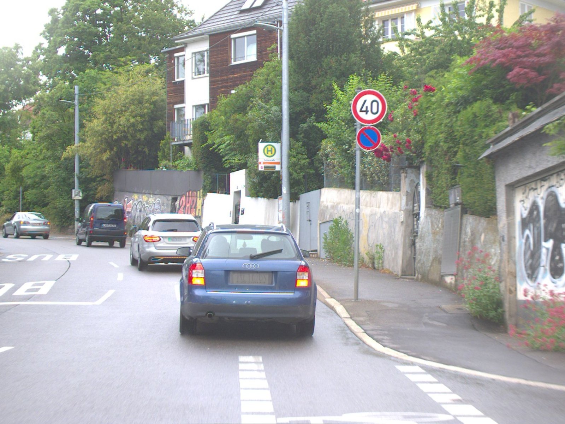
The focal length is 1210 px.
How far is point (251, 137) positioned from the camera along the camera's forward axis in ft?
151

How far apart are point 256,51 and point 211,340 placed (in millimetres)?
47508

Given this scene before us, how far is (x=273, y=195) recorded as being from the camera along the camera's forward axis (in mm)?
44524

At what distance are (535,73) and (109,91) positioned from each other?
5541 centimetres

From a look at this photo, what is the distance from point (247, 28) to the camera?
6156 cm

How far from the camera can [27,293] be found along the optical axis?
74.8ft

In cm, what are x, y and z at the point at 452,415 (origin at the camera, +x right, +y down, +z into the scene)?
(130, 154, 924)

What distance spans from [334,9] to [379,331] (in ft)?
81.4

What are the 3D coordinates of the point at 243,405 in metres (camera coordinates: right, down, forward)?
(-0.31, 1.52, 9.57)

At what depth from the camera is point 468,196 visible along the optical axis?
2272 centimetres

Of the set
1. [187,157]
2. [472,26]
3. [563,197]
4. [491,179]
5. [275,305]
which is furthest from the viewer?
[187,157]

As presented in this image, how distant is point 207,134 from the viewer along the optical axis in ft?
176

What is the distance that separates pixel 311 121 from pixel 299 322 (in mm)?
25914

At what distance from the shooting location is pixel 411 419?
29.4 feet

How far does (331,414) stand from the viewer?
9.03m

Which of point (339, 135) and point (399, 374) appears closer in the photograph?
point (399, 374)

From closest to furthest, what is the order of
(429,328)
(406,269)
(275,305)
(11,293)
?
(275,305) < (429,328) < (11,293) < (406,269)

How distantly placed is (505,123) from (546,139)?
4.38 metres

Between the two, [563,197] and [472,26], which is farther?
[472,26]

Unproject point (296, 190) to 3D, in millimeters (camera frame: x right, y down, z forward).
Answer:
(438, -677, 39194)

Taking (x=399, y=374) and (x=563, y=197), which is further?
(x=563, y=197)

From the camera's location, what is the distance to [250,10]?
2551 inches

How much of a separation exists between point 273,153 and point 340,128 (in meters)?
7.28
